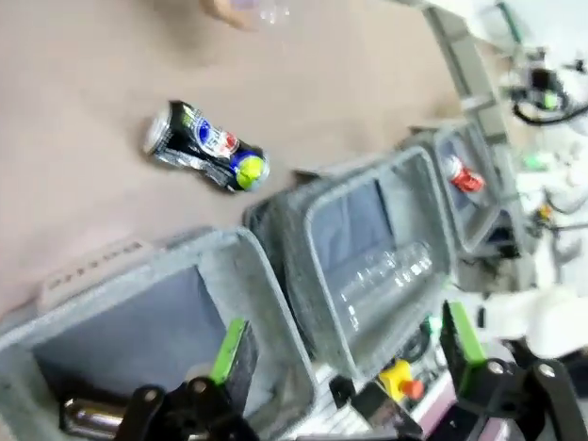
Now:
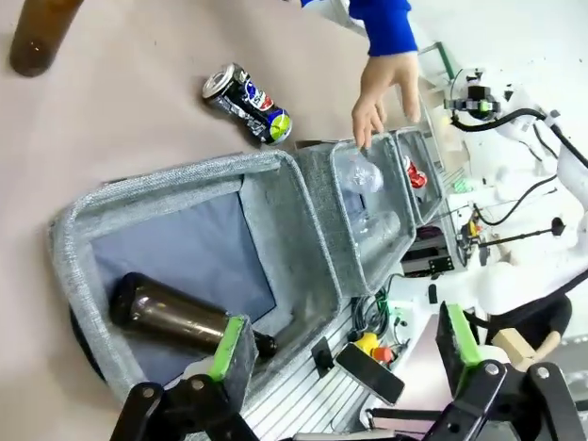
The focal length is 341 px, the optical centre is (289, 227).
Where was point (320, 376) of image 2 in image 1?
[338, 408]
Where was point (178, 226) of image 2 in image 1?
[120, 318]
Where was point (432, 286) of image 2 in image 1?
[482, 310]
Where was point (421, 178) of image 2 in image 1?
[476, 182]
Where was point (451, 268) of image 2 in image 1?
[518, 256]
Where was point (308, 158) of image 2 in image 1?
[284, 216]
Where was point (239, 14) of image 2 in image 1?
[211, 14]
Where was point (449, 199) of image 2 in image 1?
[517, 180]
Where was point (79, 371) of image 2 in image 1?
out of view
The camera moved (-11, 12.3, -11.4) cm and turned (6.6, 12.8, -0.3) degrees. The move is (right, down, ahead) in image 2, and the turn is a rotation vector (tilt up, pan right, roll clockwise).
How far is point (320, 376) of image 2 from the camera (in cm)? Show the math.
In image 1: (338, 408)
Lens distortion: too large to triangulate
Depth ≈ 72.2 cm
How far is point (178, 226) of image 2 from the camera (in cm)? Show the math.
In image 1: (120, 318)
Lens distortion: too large to triangulate
Depth ≈ 36.0 cm
